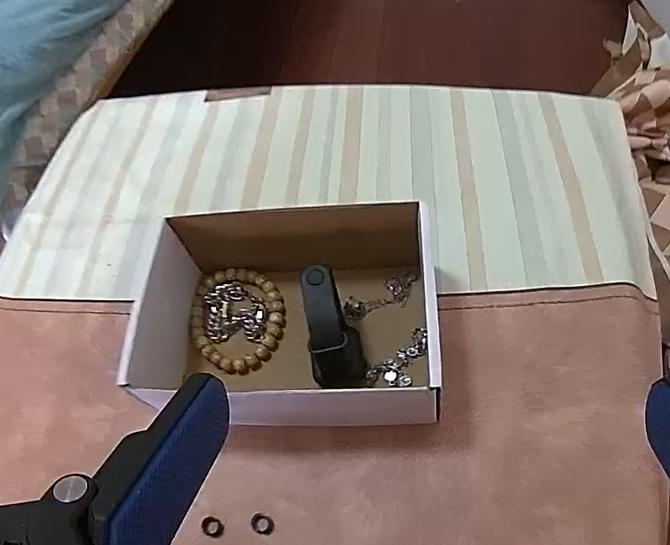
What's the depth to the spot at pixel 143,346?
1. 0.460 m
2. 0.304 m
2. 0.304 m
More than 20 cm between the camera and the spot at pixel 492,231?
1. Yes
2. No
1. Yes
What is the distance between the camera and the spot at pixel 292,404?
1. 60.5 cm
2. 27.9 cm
2. 27.9 cm
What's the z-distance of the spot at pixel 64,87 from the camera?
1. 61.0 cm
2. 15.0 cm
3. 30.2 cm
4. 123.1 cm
1. 61.0 cm
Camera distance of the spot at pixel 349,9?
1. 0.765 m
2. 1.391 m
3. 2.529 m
2. 1.391 m
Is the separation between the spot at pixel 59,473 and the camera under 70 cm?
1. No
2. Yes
2. Yes
